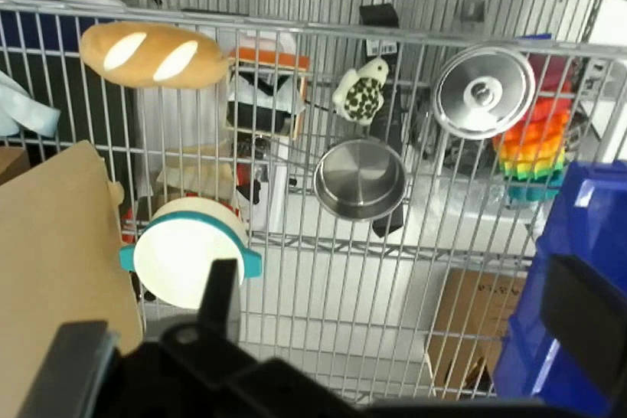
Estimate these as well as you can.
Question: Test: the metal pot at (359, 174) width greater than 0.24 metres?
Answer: No.

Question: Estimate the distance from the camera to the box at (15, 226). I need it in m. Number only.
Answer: 0.539

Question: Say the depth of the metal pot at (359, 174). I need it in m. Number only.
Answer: 0.610

